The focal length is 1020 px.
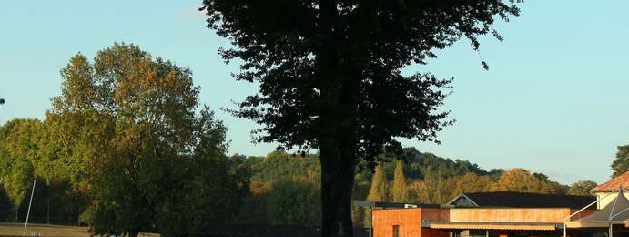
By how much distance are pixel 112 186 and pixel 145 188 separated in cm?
220

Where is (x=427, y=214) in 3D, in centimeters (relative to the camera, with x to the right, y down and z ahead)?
(687, 584, 6177)

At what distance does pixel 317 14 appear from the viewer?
26433mm

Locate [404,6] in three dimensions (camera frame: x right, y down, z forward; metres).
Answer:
(2.11, -2.61, 23.83)

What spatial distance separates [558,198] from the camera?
7278cm

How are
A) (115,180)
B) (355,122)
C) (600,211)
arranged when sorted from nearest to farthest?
(355,122) → (600,211) → (115,180)

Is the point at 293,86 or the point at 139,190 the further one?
the point at 139,190

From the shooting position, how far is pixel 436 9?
84.6 ft

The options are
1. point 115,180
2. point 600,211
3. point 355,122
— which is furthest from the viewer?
point 115,180

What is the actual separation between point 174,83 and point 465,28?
1687 inches

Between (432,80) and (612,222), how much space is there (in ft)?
64.9

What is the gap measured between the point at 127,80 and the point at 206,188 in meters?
8.89

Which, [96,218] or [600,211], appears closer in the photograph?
[600,211]

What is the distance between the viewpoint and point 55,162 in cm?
7865

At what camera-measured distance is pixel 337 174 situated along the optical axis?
27239 mm

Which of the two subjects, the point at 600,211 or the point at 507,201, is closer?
the point at 600,211

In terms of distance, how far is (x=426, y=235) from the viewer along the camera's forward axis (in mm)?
62286

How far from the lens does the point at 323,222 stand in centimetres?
2765

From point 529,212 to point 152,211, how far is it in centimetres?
2726

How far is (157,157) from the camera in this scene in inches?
2667

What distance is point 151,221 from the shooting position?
6924 cm

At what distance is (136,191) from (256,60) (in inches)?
1666

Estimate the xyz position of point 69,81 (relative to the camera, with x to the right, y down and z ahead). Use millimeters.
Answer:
(-16204, -2440, 67078)
